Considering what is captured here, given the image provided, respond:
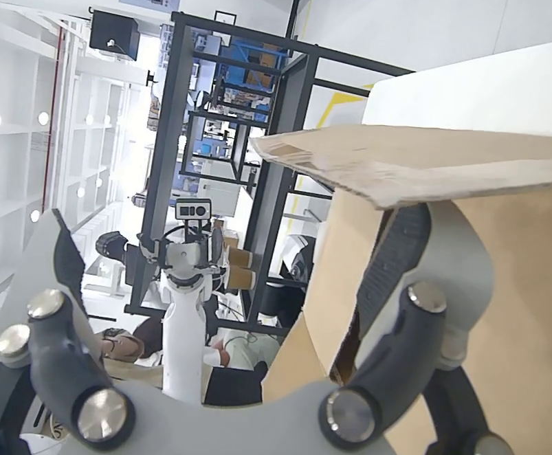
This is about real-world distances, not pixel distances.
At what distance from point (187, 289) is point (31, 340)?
1.897 ft

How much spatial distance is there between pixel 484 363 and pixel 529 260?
0.056m

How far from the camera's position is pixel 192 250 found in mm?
613

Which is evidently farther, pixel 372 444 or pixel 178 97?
pixel 178 97

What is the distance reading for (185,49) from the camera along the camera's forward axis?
2.522ft

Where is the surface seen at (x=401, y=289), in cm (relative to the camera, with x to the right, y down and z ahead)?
(2.8, 1.5, 8.2)

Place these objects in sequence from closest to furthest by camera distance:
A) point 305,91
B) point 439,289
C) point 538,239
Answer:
1. point 439,289
2. point 538,239
3. point 305,91

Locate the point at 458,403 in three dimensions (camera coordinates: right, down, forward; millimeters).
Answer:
(40, 39, 83)

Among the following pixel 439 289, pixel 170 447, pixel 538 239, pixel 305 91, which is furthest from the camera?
pixel 305 91

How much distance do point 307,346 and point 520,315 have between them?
283 mm

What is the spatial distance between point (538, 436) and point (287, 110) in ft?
2.854

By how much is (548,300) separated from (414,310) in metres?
0.118

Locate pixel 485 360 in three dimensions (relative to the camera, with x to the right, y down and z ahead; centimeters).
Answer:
(10.1, 6.5, 17.9)

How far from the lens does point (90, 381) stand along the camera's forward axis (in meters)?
0.064

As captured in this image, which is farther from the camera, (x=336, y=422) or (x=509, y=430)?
(x=509, y=430)

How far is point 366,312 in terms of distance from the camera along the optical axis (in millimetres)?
94

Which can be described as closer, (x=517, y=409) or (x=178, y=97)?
(x=517, y=409)

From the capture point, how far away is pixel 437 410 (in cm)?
8.6

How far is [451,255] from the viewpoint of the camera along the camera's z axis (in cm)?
8.4

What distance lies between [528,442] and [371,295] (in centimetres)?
12.4

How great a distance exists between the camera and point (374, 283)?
98 mm

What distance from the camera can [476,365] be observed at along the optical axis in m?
0.183

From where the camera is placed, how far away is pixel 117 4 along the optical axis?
2932mm
